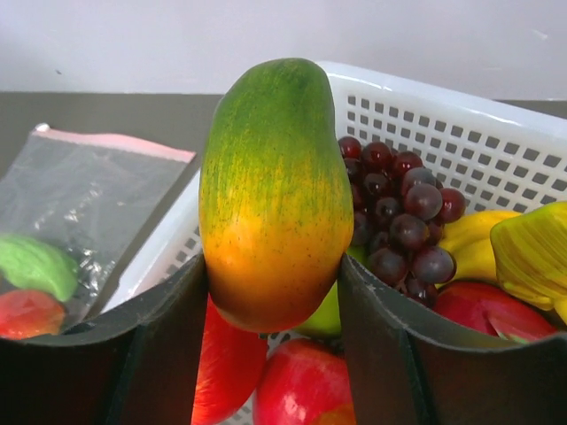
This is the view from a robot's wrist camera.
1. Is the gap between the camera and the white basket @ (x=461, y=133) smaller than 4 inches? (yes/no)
No.
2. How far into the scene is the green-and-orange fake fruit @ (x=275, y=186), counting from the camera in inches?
4.5 inches.
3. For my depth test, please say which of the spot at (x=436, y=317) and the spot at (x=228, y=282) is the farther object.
The spot at (x=228, y=282), I'd say.
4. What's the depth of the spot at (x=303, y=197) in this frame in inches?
4.6 inches or so.
